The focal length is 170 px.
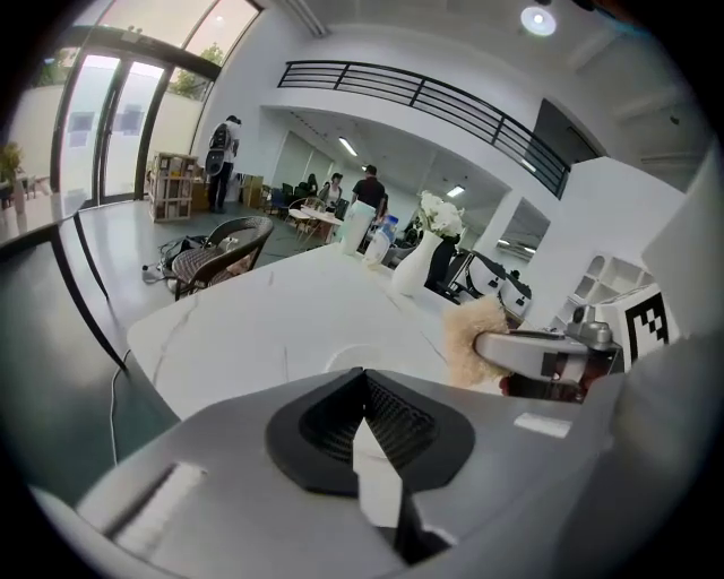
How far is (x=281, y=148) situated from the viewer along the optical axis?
11.753ft

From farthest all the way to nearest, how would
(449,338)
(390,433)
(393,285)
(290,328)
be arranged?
1. (393,285)
2. (290,328)
3. (449,338)
4. (390,433)

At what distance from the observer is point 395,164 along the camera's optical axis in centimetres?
416.7

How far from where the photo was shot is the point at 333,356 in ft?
0.736

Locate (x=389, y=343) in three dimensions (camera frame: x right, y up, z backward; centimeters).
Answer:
(5.4, -10.4, -30.0)

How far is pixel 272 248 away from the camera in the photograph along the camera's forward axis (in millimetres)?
2310

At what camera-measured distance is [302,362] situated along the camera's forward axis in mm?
197

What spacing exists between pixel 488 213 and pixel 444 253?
12.203 feet

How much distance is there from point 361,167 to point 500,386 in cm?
602.5

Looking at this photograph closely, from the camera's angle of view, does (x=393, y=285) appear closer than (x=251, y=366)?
No

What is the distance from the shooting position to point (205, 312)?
18.2 centimetres

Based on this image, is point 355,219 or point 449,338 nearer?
point 449,338

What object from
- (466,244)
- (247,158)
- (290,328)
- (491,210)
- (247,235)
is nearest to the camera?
(290,328)

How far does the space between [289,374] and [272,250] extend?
2471mm

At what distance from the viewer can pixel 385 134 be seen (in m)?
2.906

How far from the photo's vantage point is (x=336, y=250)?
24.28 inches

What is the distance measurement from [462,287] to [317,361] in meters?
2.027

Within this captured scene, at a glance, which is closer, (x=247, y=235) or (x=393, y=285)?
(x=393, y=285)

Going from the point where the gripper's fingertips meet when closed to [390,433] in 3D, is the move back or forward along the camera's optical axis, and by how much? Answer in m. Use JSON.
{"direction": "back", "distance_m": 0.034}

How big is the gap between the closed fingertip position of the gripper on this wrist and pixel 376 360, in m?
0.148

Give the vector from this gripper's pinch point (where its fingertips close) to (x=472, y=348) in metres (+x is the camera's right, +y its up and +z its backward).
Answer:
(0.104, -0.009, -0.037)

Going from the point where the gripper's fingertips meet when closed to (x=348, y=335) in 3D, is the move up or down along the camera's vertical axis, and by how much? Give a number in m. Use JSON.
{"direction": "down", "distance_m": 0.028}

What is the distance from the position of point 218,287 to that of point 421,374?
14.24 inches

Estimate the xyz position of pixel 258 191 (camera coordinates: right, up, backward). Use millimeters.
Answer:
(-2500, 2335, -3521)

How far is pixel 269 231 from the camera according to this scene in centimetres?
75.6

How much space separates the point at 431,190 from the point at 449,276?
12.850 feet

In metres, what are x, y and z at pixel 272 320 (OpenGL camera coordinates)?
(-0.128, -0.050, -0.229)
